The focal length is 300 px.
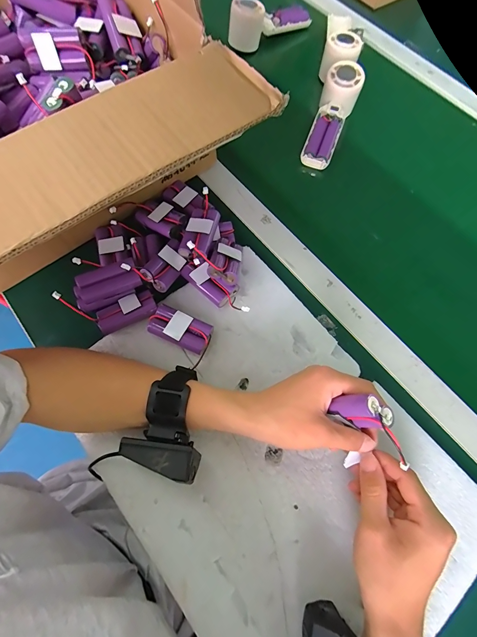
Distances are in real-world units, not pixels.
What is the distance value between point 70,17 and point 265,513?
587 mm

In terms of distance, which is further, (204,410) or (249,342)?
(249,342)

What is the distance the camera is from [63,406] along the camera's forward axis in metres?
0.268

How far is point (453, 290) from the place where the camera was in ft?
1.903

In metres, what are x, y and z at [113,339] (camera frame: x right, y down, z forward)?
(-0.143, 0.024, 0.346)

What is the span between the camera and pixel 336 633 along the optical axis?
0.229 meters

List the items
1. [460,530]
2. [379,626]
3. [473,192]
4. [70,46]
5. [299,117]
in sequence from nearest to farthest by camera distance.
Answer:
[379,626], [460,530], [70,46], [299,117], [473,192]

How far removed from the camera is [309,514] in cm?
28.9

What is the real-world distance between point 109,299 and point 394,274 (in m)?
0.552

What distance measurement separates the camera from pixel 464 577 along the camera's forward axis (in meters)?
0.272

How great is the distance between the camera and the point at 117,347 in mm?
341

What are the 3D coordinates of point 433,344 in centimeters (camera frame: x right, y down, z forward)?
(37.4, 5.0, 58.1)

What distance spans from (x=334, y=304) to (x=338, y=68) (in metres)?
0.366

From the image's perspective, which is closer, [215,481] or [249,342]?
[215,481]

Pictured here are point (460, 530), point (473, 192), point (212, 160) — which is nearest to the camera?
point (460, 530)

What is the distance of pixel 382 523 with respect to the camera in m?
0.235

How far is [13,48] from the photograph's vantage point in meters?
0.330

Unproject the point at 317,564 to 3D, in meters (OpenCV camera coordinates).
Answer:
(0.073, 0.225, 0.277)

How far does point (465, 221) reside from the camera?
22.73 inches

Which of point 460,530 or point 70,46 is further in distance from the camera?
point 70,46

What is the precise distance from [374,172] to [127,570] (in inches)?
27.73

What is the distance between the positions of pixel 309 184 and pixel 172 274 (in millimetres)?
381

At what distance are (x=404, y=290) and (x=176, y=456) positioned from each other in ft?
1.842
